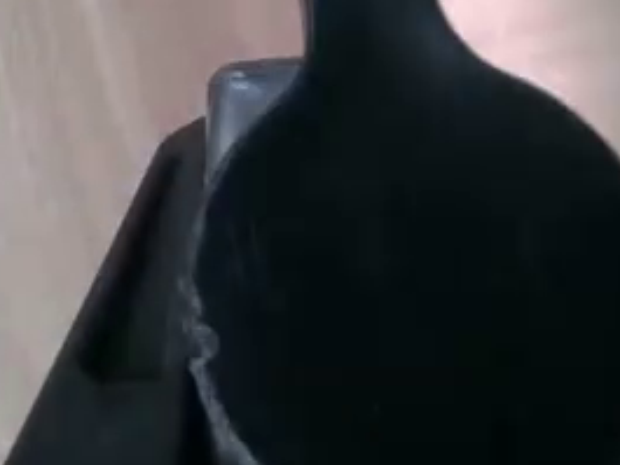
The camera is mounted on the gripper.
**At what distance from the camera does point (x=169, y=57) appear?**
Roughly 40.4 centimeters

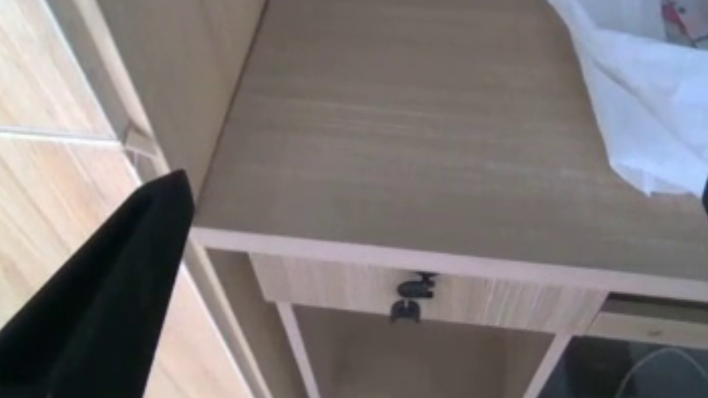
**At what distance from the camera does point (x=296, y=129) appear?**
Roughly 53.3 centimeters

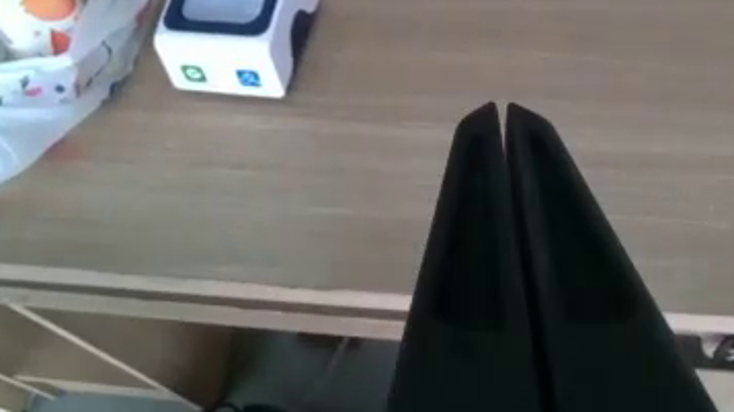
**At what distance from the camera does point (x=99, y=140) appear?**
Roughly 53.2 centimeters

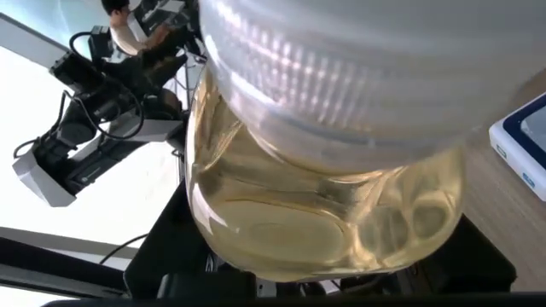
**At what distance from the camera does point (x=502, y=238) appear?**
Roughly 33.4 centimeters

